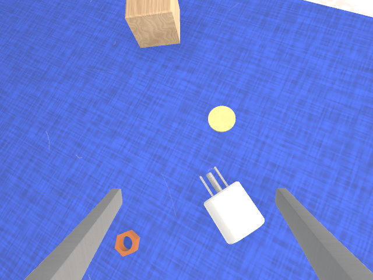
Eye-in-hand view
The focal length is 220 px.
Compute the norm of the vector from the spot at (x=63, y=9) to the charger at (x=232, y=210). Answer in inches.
11 inches
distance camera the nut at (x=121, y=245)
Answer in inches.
7 inches from the camera.
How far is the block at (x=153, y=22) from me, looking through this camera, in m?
The depth is 0.19 metres.
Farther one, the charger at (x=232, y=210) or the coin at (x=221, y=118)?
The coin.
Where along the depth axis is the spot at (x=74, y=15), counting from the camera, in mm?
251 millimetres from the camera.
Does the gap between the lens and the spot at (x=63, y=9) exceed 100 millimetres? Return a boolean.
True
